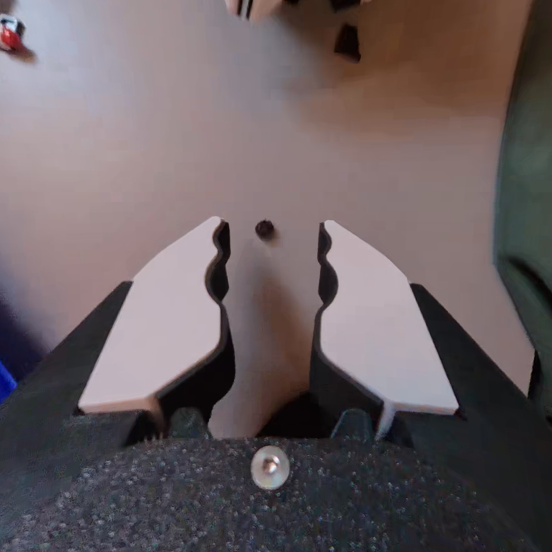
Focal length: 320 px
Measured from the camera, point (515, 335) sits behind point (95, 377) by 12.6 centimeters.
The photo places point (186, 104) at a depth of 16.0 centimeters.
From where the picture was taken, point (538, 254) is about 15.9 centimeters away.
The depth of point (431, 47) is 17.4 centimeters.
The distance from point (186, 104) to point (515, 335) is 22.9 centimeters.
